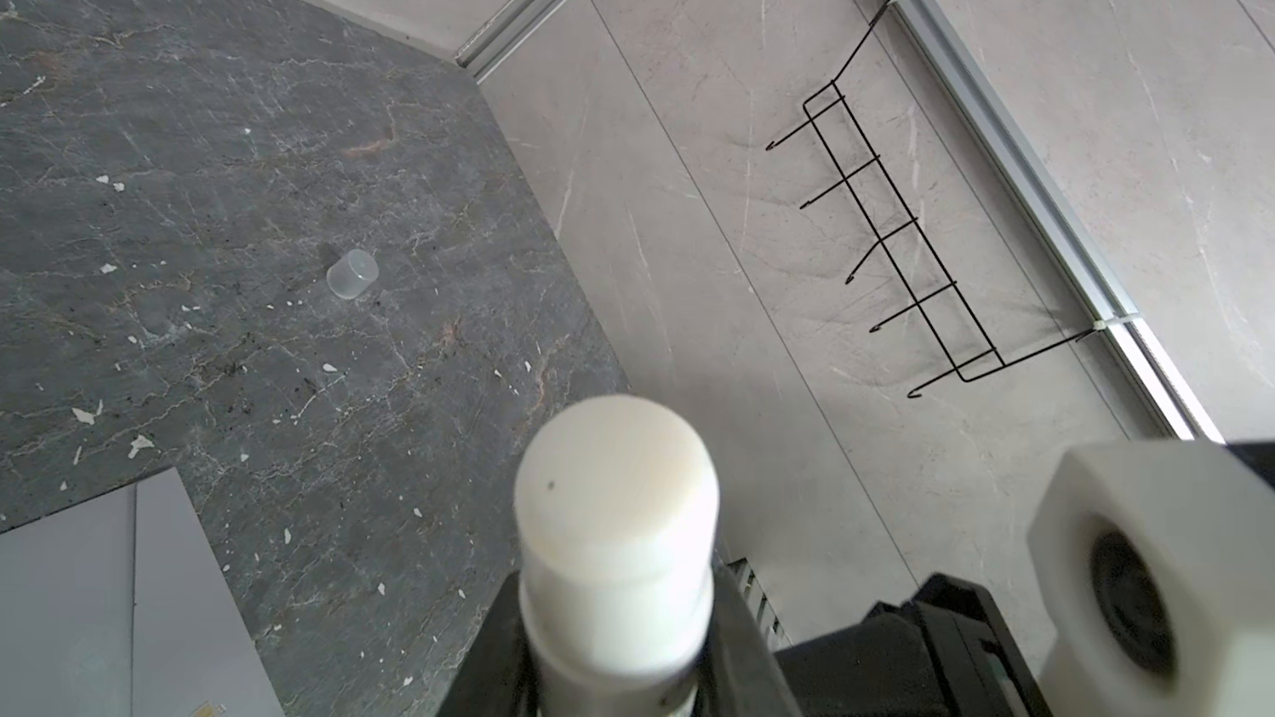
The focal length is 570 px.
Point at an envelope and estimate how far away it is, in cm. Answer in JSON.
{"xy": [44, 678], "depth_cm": 20.9}
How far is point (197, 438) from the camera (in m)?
0.29
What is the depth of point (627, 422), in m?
0.07
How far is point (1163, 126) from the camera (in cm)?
54.1
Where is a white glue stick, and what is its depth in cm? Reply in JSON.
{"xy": [617, 478], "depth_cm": 6.1}
